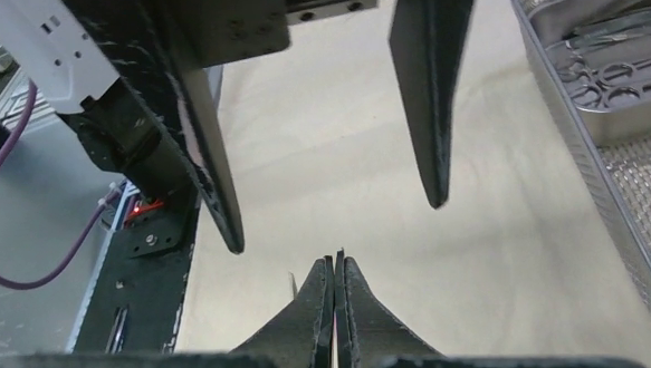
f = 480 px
What depth would a depth sensor at the camera report for point <321, 252>? Report lengths in centimetres. Round it.
41 cm

Roughly how far is point <162, 304> from point <321, 252> in the actual scene? Report lengths in centimetres. Round it.
16 cm

Calculate the distance from point <95, 9> to point <303, 12>. Report lengths in centimetres. Round it.
9 cm

Is point <303, 12> farther from the camera than point <121, 299>, or is it the other way around?
point <121, 299>

Compute the depth of point <162, 304> in camera coordinates. Report lengths in centimetres. Round it.
45 cm

What distance is point <95, 9> from the camera at? Report lengths in centimetres. Round it.
13 cm

What is the direct line distance between point <568, 0> and point <117, 204>? Report lengths in centimetres. Round it.
53 cm

Which is farther from the spot the photo was taken from, point <568, 0> or point <117, 204>?
point <117, 204>

